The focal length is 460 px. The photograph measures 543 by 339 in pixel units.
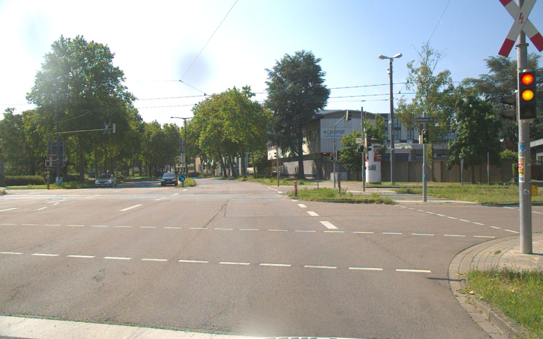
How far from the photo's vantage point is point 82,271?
22.6 feet

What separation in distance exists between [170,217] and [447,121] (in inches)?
1453

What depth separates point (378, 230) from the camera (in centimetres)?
1131

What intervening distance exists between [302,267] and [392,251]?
231 cm

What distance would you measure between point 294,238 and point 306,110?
55601mm

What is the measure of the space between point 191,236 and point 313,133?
60.1 metres

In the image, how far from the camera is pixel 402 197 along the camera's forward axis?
22768mm

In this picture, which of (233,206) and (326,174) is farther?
(326,174)

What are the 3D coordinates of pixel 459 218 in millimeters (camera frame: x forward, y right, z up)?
(14013, 5718, -1408)

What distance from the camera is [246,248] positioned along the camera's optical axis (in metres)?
8.77

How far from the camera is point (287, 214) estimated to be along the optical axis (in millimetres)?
15500

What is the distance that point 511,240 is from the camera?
981cm

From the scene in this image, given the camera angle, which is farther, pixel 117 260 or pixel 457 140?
pixel 457 140

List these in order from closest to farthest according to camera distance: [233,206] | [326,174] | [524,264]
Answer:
[524,264] < [233,206] < [326,174]

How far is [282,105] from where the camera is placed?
238 ft

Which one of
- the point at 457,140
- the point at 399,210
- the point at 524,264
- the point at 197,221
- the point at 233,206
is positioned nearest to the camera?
the point at 524,264

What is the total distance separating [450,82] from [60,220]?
42.8 metres

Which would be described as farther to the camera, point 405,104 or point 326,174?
point 326,174

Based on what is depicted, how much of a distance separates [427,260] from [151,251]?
489 centimetres

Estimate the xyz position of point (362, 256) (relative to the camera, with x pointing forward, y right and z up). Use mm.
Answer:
(7991, 1571, -1442)

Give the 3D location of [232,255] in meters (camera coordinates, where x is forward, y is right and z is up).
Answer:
(8.13, -0.68, -1.44)

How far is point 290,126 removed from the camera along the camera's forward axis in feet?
217

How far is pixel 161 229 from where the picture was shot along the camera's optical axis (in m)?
11.8
